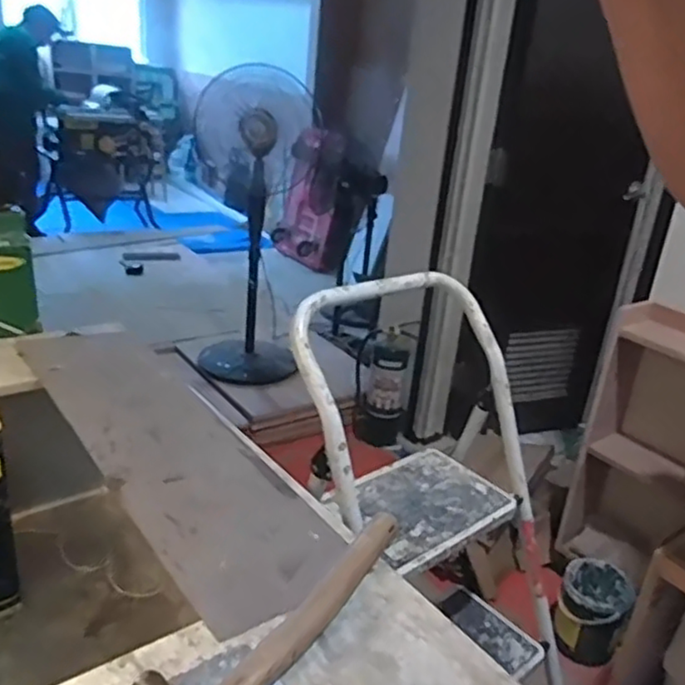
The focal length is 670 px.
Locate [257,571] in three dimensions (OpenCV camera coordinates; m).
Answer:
(-0.076, 0.207, 0.610)

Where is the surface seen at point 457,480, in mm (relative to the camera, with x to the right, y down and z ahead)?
(195, 233, 1111)

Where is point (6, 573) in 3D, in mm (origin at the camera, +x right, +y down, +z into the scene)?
(-396, 274, 822)

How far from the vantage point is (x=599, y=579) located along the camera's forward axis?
166.3 cm

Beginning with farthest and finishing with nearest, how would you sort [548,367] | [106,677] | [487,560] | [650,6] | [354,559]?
[548,367] → [487,560] → [354,559] → [106,677] → [650,6]

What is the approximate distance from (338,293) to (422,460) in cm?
37.5

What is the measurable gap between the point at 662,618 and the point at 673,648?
0.258 feet

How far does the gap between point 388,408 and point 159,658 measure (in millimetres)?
1977

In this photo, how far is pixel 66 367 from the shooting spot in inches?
36.89

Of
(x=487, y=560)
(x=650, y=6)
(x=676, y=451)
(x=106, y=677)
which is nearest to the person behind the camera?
(x=650, y=6)

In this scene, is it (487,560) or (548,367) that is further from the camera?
(548,367)

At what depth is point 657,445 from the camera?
5.401ft

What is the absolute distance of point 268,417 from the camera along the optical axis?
240.2 cm

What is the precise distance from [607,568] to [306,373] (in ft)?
3.964

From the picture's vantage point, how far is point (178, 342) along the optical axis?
280.6 cm

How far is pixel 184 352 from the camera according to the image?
2.745m

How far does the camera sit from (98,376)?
0.924 meters

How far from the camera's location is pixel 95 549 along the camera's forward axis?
3.102 feet

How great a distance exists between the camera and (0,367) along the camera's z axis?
94.9 cm

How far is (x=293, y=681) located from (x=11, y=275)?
75.0 cm

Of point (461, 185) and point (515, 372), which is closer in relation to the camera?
point (461, 185)

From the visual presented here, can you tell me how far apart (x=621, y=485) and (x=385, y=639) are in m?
1.436
